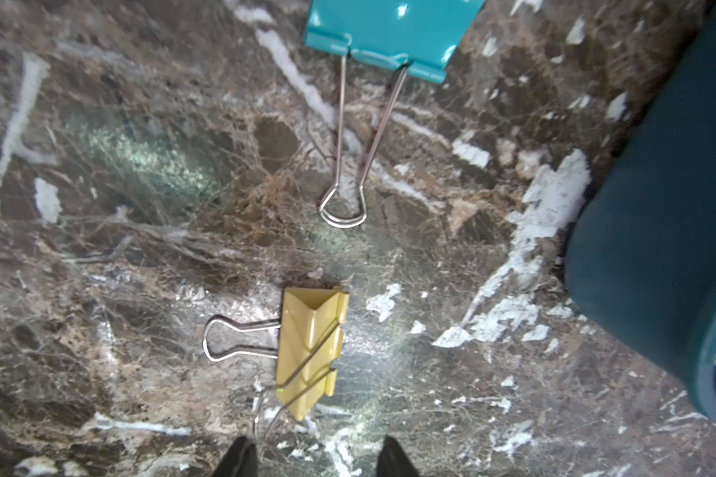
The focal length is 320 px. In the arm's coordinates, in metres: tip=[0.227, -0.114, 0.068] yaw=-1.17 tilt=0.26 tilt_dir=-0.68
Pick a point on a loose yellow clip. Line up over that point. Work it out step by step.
Loose yellow clip: pixel (309, 348)
Spot straight below the gripper: (294, 372)
Gap right in the picture ≈ 0.006 m
Gap up in the picture ≈ 0.011 m
Picture right, in the arm's axes = (cos(yaw), sin(yaw)) = (cos(-1.17), sin(-1.17)) = (0.390, -0.921)
Picture up, in the arm's axes = (-sin(yaw), cos(yaw)) = (0.921, 0.390)
Move = gap right × picture right + gap up × picture up = 0.006 × (0.390, -0.921) + 0.011 × (0.921, 0.390) = (0.012, -0.001) m
Goal = tip + move = (0.227, -0.114) + (0.012, -0.001) = (0.239, -0.115) m
Length of the move = √(0.012² + (-0.001)²) = 0.012 m
Lined up before moving (within 0.02 m)? 0.012 < 0.02, so yes
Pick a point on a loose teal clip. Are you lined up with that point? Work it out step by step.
Loose teal clip: pixel (393, 31)
Spot straight below the gripper: (294, 372)
Gap right in the picture ≈ 0.036 m
Gap up in the picture ≈ 0.112 m
Picture right, in the arm's axes = (cos(yaw), sin(yaw)) = (cos(-1.17), sin(-1.17)) = (0.390, -0.921)
Picture up, in the arm's axes = (-sin(yaw), cos(yaw)) = (0.921, 0.390)
Move = gap right × picture right + gap up × picture up = 0.036 × (0.390, -0.921) + 0.112 × (0.921, 0.390) = (0.117, 0.011) m
Goal = tip + move = (0.227, -0.114) + (0.117, 0.011) = (0.344, -0.103) m
Length of the move = √(0.117² + 0.011²) = 0.118 m
Lined up (within 0.02 m)? 0.118 ≥ 0.02, so no
